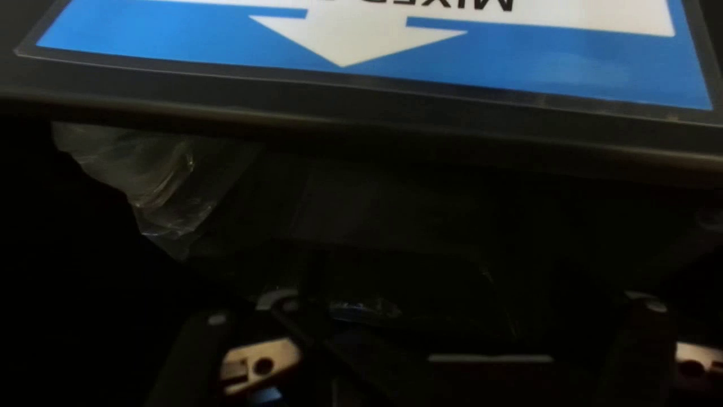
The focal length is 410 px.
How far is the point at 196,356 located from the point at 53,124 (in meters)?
0.203

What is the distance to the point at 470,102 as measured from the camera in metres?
0.161

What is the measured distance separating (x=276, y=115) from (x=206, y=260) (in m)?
0.288

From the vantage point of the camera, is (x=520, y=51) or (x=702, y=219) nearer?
(x=520, y=51)

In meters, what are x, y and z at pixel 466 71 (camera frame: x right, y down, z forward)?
(0.042, -0.054, 0.168)

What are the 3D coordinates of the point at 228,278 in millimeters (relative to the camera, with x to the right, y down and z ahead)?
(-143, 78, 440)

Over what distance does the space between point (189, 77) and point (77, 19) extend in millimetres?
72

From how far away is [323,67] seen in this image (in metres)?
0.172

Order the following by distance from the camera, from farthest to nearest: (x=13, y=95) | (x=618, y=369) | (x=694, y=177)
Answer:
(x=13, y=95) > (x=694, y=177) > (x=618, y=369)

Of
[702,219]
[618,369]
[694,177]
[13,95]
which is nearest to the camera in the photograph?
[618,369]

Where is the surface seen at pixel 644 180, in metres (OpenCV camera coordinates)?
(0.108, -0.010, 0.159)

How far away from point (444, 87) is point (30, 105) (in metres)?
0.181

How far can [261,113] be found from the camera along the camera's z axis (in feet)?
0.546

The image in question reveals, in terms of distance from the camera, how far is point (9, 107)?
7.31 inches

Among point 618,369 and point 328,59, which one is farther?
point 328,59

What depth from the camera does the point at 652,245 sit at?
0.829 feet

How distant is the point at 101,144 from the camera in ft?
0.811

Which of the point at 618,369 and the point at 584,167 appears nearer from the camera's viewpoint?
the point at 618,369

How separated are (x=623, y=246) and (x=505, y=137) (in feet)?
0.547

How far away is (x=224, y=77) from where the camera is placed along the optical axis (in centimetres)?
17.3

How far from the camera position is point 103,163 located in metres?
0.263

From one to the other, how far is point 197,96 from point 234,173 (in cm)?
20.3

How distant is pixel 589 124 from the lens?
154 millimetres
